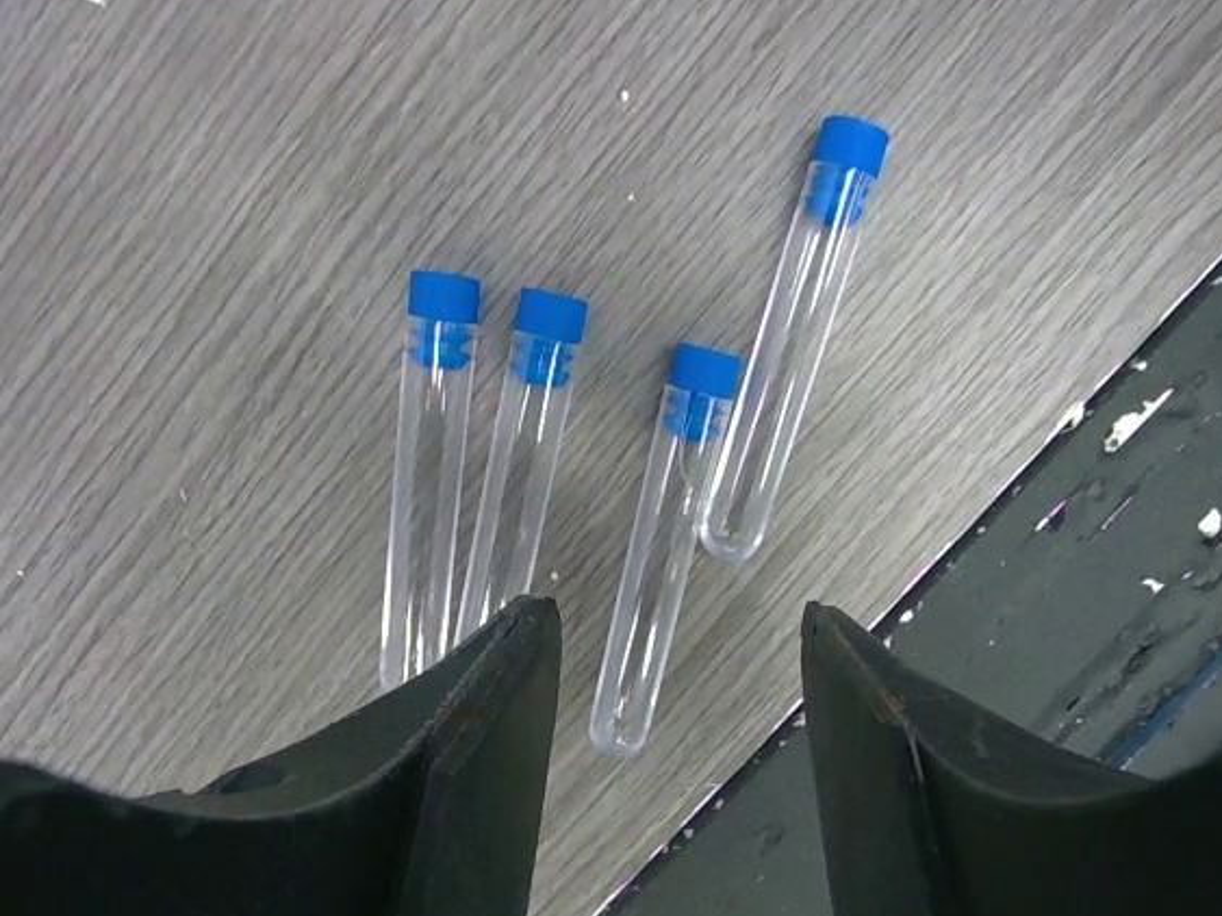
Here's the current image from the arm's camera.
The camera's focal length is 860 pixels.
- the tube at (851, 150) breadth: 0.013 meters
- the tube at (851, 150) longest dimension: 0.086 meters
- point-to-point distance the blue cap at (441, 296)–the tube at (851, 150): 0.078 meters
